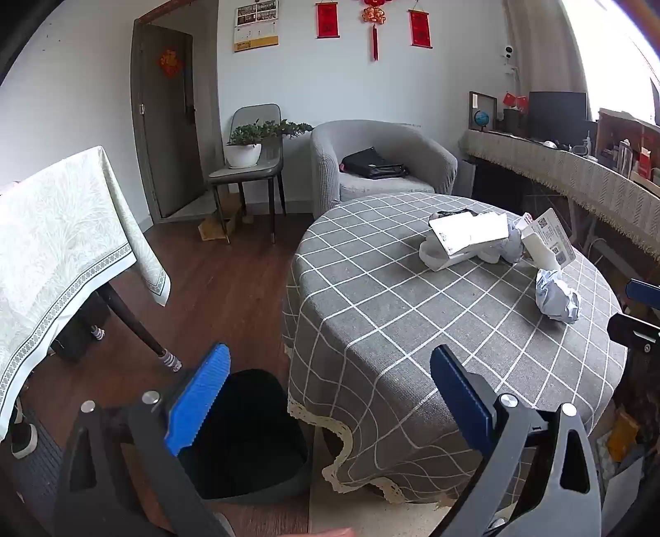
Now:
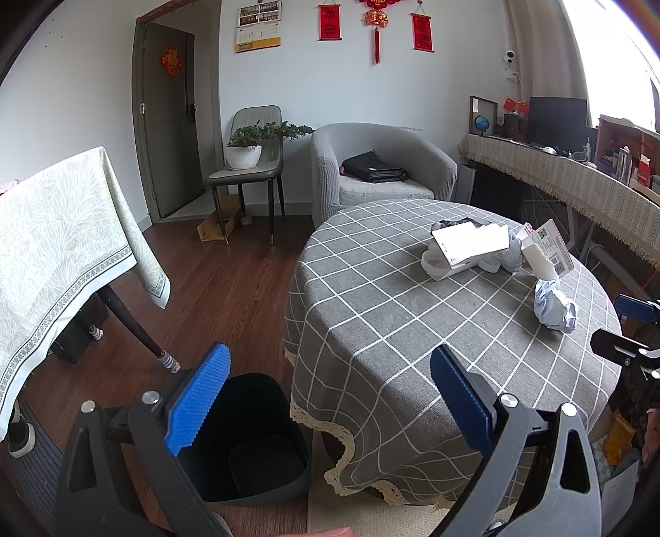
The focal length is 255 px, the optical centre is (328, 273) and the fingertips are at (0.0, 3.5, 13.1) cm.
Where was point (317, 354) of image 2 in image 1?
[312, 346]
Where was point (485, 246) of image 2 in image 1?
[483, 235]
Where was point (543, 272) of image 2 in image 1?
[544, 261]
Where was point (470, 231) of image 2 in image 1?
[467, 220]
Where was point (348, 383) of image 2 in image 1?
[343, 375]
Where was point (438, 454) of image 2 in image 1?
[437, 449]
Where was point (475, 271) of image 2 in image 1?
[474, 262]
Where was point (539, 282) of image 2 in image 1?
[540, 271]
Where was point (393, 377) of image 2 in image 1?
[389, 368]
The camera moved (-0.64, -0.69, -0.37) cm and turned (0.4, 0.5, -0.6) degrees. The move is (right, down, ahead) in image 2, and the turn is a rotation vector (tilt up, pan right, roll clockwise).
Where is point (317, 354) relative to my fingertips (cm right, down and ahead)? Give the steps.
Match in image 1: (312, 346)
Lens distortion: small
Without the rotation = (312, 346) rotated by (-0.4, -0.5, 0.6) degrees = (309, 348)
Shift in x = 309 - 317 = -8 px, too small to triangulate
Estimated depth ≈ 21.2 cm
Right of the camera ≈ -0.9 cm
Down from the camera ≈ 7.0 cm
Offset = (right, down, depth) - fingertips = (-0.9, 7.0, 21.2) - (0.0, 3.5, 13.1) = (-0.9, 3.5, 8.1) cm
Between the fingers? no
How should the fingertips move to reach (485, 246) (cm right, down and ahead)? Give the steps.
Match in image 1: (483, 235)
Lens distortion: too large to triangulate
Estimated depth ≈ 21.3 cm
Right of the camera ≈ 15.3 cm
Down from the camera ≈ -2.6 cm
Offset = (right, down, depth) - fingertips = (15.3, -2.6, 21.3) - (0.0, 3.5, 13.1) = (15.3, -6.1, 8.2) cm
Between the fingers? no
